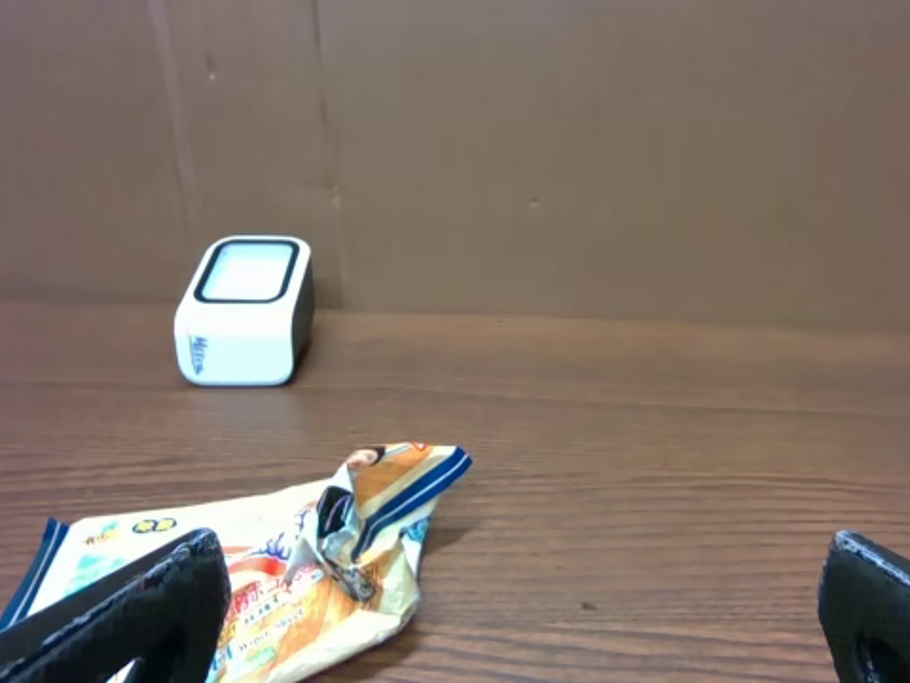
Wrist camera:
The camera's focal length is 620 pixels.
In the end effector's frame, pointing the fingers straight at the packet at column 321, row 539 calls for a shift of 0.090 m left and 0.124 m down.
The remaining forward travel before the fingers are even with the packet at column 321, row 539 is 0.140 m.
